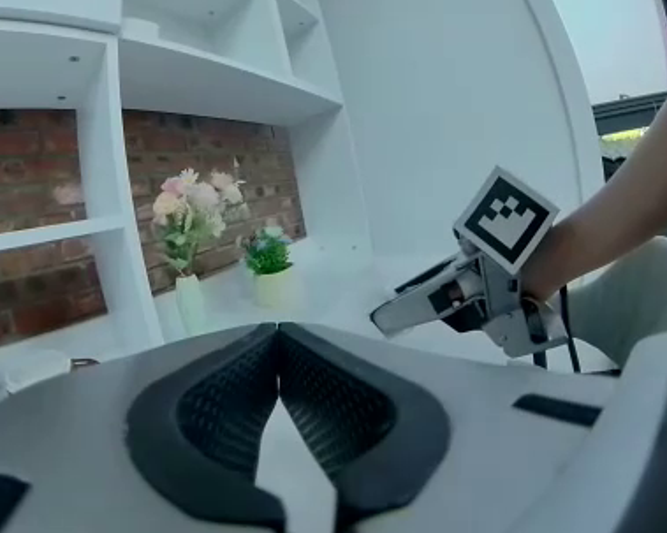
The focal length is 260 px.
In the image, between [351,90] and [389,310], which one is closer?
[389,310]

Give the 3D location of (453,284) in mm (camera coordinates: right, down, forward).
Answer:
(106, 18, 240)

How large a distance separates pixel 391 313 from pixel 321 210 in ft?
2.34

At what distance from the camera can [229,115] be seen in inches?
24.16

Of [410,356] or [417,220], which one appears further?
[417,220]

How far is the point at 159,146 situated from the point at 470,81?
0.93 meters

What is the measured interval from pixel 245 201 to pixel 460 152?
2.258ft

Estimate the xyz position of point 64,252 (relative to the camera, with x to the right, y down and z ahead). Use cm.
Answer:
(-52.8, 0.6, 37.3)

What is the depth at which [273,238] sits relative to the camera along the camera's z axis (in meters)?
0.58

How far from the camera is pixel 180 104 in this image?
45.9cm

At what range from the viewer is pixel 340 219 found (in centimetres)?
90.9

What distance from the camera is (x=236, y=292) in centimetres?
68.2

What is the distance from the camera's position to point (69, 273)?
387 mm

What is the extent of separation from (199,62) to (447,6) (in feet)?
2.71

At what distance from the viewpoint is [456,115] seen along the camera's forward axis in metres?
0.70

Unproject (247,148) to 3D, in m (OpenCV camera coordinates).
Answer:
(-0.287, -0.396, 0.807)

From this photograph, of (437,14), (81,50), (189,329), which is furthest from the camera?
(437,14)

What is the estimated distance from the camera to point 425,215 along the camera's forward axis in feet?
2.69

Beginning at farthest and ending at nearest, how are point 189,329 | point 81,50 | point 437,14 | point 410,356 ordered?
point 437,14
point 189,329
point 81,50
point 410,356

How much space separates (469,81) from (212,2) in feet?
2.61

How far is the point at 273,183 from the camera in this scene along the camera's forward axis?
3.070 ft

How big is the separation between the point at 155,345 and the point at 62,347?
232mm

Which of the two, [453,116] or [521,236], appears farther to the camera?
[453,116]
